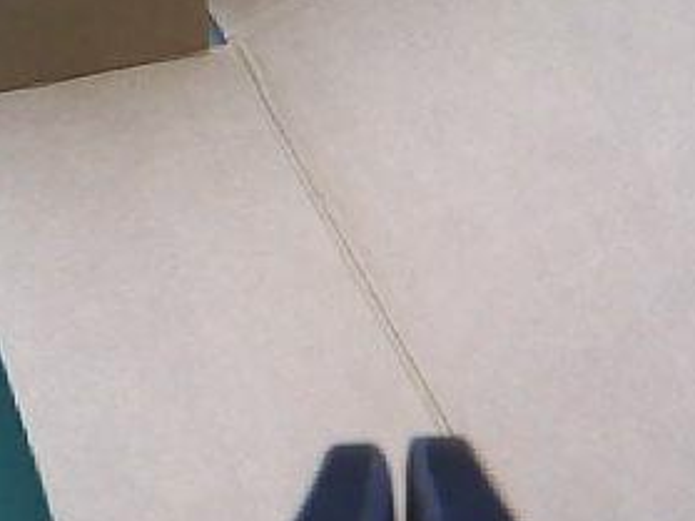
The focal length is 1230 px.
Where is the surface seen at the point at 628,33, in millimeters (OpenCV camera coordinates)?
(86, -69, 370)

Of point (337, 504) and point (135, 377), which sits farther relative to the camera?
point (135, 377)

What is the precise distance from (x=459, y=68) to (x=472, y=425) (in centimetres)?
11.7

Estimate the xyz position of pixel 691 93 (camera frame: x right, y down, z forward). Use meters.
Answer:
(0.100, -0.049, 0.355)

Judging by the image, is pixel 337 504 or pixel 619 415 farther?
pixel 619 415

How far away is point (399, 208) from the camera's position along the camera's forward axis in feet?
1.183

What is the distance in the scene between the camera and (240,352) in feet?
1.150

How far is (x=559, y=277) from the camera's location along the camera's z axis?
338 millimetres

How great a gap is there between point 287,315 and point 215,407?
3.3cm

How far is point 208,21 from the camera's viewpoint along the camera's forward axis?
1.324 feet

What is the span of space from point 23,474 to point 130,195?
89 millimetres

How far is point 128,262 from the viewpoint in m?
0.374

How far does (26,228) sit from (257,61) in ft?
0.296

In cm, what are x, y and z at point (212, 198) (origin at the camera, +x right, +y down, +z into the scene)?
(-4.1, -1.9, 37.8)

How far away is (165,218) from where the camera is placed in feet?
1.242

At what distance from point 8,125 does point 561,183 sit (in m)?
0.184

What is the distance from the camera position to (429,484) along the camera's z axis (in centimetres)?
10.5

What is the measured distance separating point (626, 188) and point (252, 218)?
0.363 feet

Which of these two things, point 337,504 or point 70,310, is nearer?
point 337,504

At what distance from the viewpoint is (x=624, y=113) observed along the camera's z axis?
35.8 cm

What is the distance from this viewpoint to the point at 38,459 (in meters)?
0.348
